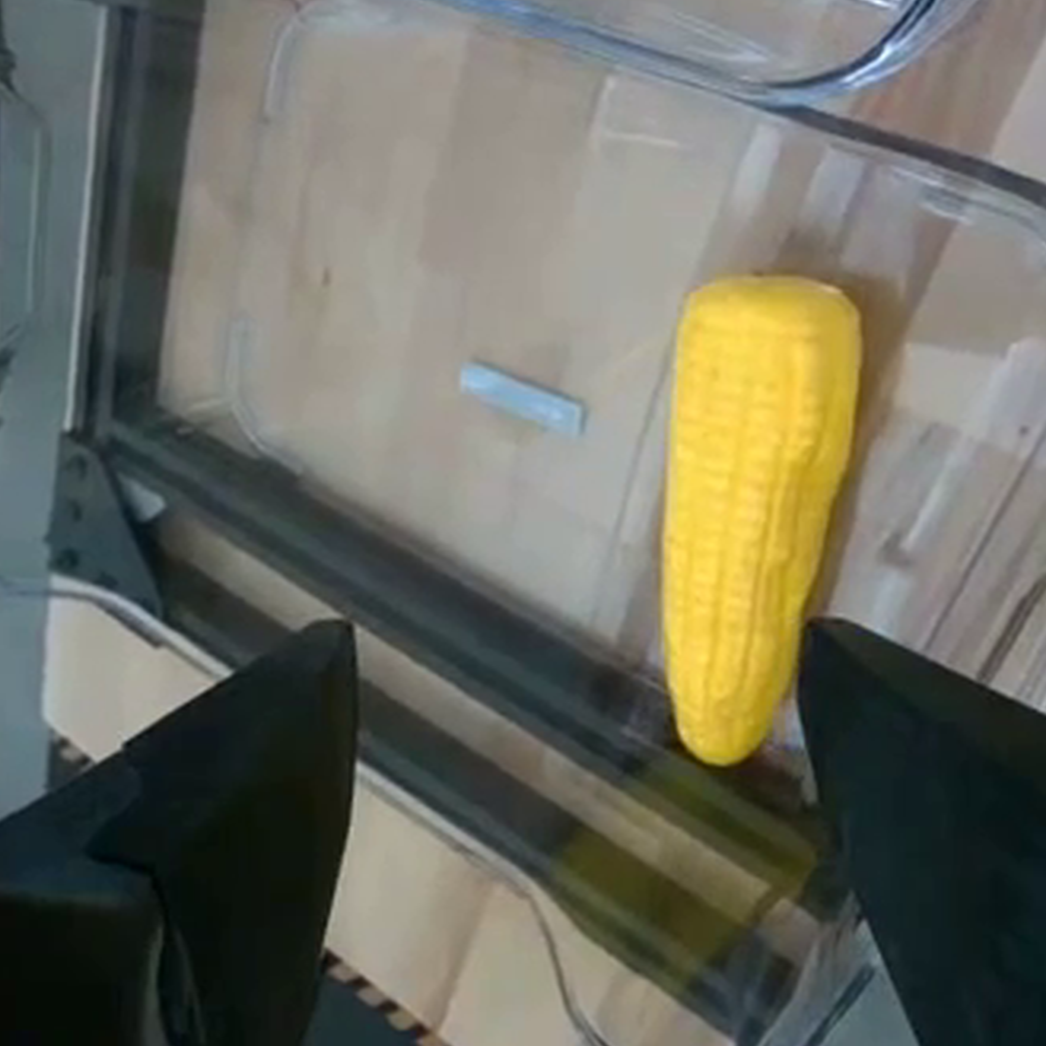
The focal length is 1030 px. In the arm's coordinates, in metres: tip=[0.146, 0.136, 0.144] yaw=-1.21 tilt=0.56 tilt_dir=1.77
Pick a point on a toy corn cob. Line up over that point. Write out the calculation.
Toy corn cob: at (758, 507)
Spot straight below the gripper: (889, 421)
Error right in the picture ≈ -0.021 m
Error up in the picture ≈ -0.017 m
Picture right, in the arm's axes = (cos(yaw), sin(yaw)) = (cos(-1.21), sin(-1.21)) = (0.353, -0.936)
Picture up, in the arm's axes = (-sin(yaw), cos(yaw)) = (0.936, 0.353)
Move = error right × picture right + error up × picture up = -0.021 × (0.353, -0.936) + (-0.017) × (0.936, 0.353) = (-0.023, 0.014) m
Target = tip + move = (0.146, 0.136) + (-0.023, 0.014) = (0.123, 0.150) m
Length of the move = √((-0.023)² + 0.014²) = 0.027 m
Already lined up (within 0.02 m)? 0.027 ≥ 0.02, so no
